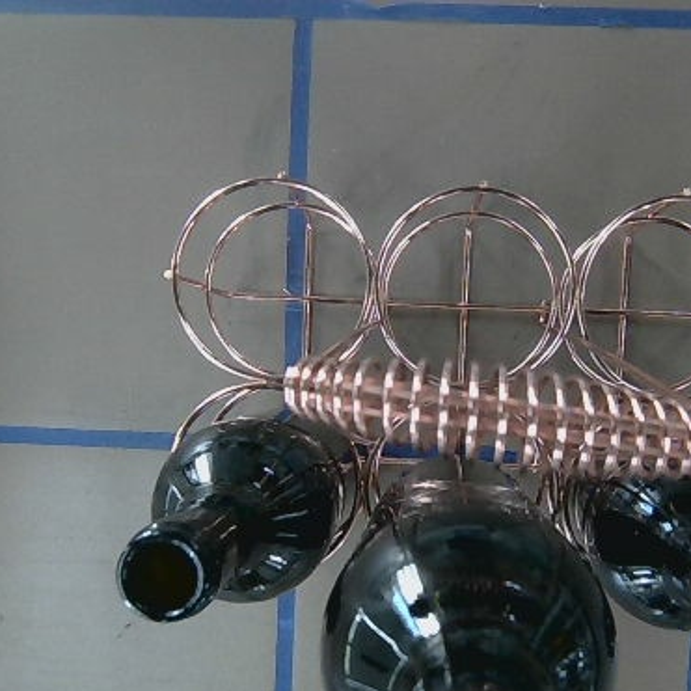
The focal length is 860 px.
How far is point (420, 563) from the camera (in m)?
0.195
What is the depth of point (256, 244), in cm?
48.1
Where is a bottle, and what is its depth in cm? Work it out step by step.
Location: (250, 492)
Edges: (157, 486), (319, 562)
Size in pixels = √((319 − 157)² + (562 − 486)²) = 179 px
Actual size ≈ 6.8 cm
Depth = focal length × actual size / size in pixels = 860 × 6.8 / 179 = 32.7 cm
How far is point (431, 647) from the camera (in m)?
0.175
